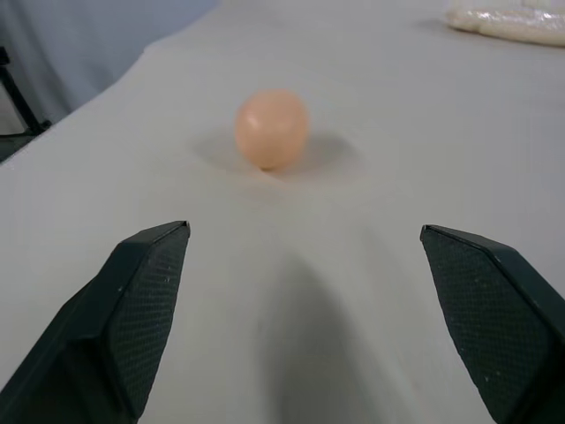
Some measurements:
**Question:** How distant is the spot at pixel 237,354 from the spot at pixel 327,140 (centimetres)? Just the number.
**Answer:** 15.4

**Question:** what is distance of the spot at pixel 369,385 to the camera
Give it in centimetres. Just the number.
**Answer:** 10.8

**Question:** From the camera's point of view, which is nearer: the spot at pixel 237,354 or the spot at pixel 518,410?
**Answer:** spot at pixel 518,410

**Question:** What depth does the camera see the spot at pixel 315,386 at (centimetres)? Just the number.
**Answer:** 10.8

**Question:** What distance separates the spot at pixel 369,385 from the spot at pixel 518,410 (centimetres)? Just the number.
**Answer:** 5.1

